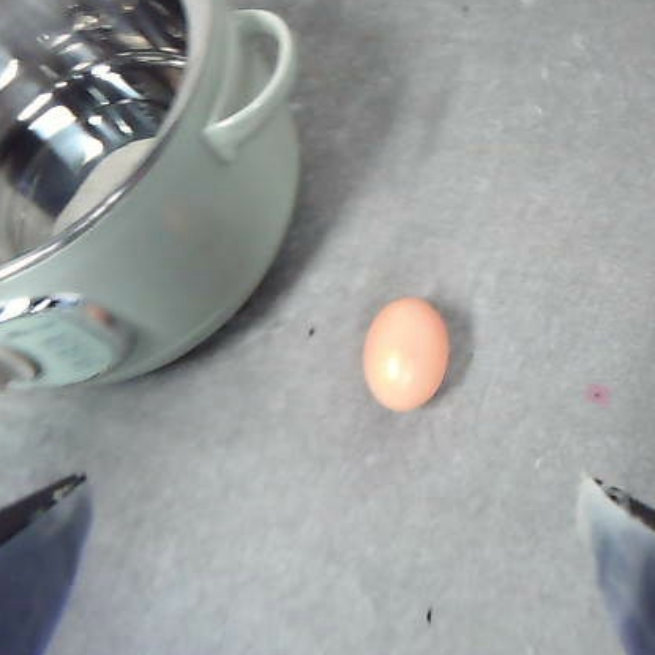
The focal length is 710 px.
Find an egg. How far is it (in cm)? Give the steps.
Position in the image: (406, 354)
Endpoints: (406, 297), (406, 411)
Size in pixels = 411 - 297 = 114 px
True size ≈ 5.7 cm
Distance = focal length * true size / size in pixels = 710 * 5.7 / 114 = 35.5 cm
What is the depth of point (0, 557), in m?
0.096
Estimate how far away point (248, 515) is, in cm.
37.6
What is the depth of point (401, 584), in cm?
34.0
